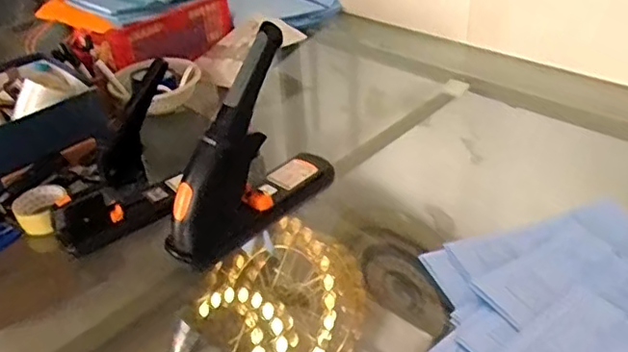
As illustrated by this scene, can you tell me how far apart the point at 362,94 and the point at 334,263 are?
0.58m

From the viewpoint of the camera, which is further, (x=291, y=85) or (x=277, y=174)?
(x=291, y=85)

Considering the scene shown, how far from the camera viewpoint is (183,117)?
1387mm

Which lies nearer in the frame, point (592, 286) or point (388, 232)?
point (592, 286)

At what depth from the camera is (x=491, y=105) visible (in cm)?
164.8

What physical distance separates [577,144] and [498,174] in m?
0.24

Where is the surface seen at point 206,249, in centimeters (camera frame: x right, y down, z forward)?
(-18.0, 12.4, 98.8)

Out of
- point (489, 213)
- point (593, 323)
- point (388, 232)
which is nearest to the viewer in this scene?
point (593, 323)

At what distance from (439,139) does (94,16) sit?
1.03 metres

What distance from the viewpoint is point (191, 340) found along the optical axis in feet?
5.59

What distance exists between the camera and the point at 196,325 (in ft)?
5.63

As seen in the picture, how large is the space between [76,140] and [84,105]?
74mm

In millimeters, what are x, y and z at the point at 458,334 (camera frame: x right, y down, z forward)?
(177, 193, 718)

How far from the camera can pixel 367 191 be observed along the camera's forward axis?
2082mm

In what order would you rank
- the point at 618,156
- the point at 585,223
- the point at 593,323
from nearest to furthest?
1. the point at 593,323
2. the point at 585,223
3. the point at 618,156

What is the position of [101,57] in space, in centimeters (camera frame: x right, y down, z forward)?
(-48.2, -27.0, 133.6)

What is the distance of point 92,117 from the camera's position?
1186 mm

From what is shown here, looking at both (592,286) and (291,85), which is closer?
(592,286)

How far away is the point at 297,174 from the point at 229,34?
66.3cm

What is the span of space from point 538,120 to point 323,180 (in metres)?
0.86

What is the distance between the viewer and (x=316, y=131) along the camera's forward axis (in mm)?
2159

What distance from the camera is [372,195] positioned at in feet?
6.83

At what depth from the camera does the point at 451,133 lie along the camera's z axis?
177.5cm
